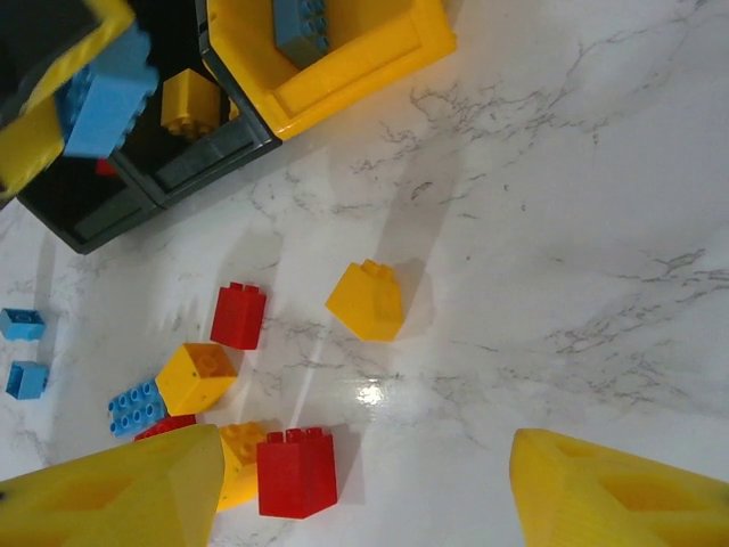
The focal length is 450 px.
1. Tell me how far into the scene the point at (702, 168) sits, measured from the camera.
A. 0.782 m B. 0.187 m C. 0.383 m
B. 0.187 m
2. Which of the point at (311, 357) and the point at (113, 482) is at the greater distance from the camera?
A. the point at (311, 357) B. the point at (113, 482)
A. the point at (311, 357)
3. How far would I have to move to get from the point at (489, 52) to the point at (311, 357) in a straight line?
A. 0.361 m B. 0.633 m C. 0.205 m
C. 0.205 m
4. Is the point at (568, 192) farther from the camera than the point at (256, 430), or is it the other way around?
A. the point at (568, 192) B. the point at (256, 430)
B. the point at (256, 430)
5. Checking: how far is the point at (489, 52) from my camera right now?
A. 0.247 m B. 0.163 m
A. 0.247 m
